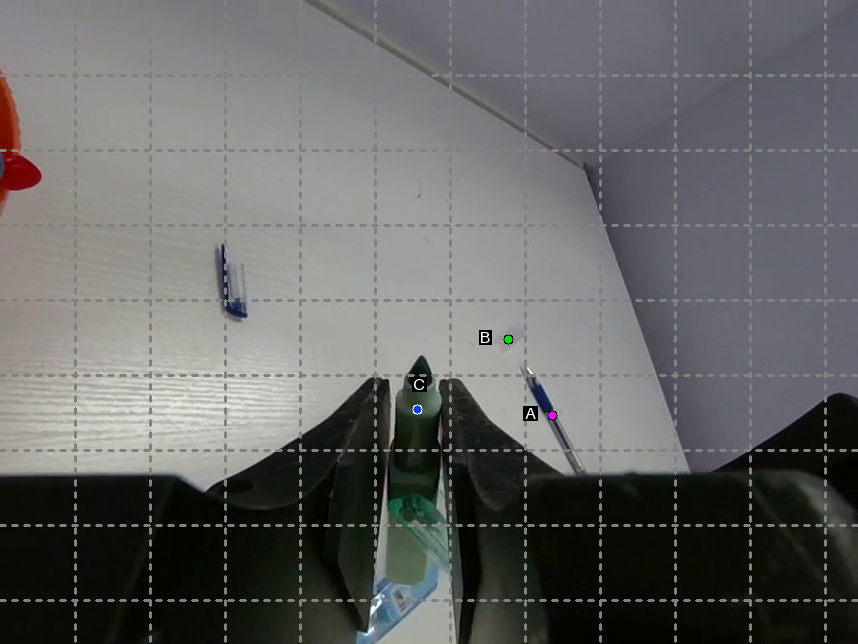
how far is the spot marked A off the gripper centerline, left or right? 12.8 cm right.
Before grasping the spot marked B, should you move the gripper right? Yes.
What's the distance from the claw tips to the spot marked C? ~3.1 cm.
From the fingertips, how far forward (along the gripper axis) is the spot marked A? ~18.6 cm.
